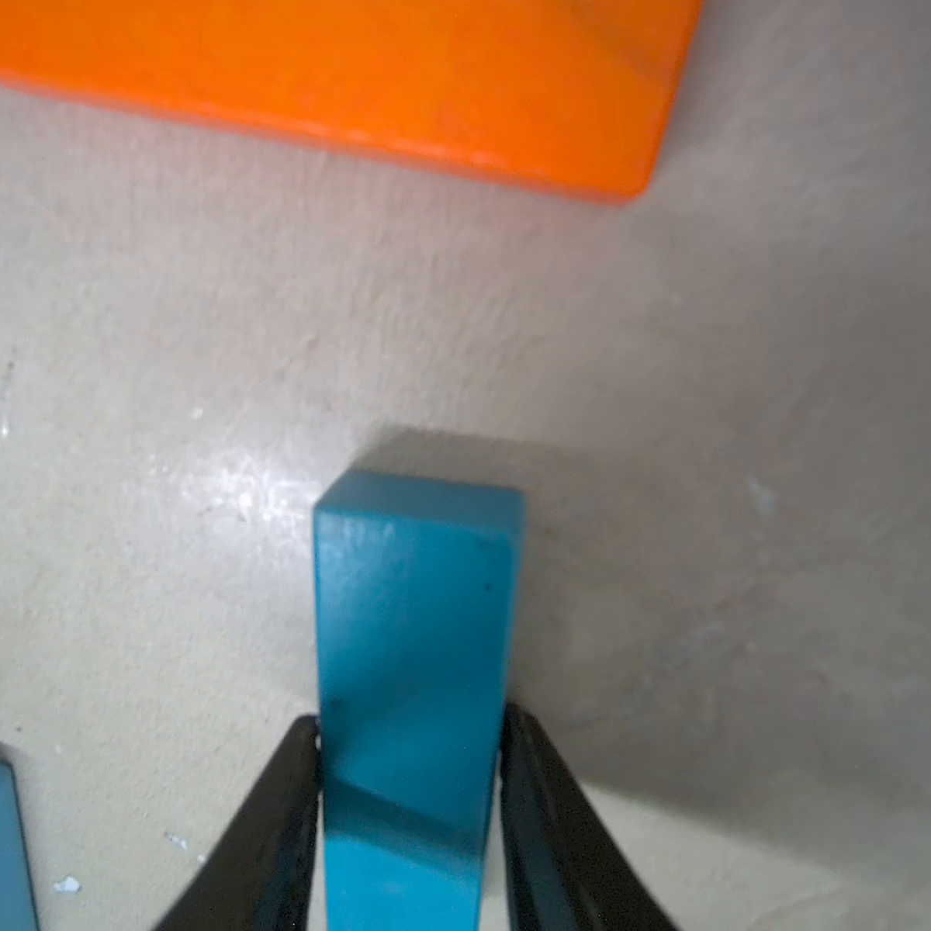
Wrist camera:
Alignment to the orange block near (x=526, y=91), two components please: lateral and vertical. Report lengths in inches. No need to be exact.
The offset is 0 inches right and 4 inches up.
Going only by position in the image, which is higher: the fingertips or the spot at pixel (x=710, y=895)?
The fingertips are higher in the image.
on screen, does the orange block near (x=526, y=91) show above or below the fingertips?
The orange block near (x=526, y=91) appears above the fingertips in the frame.
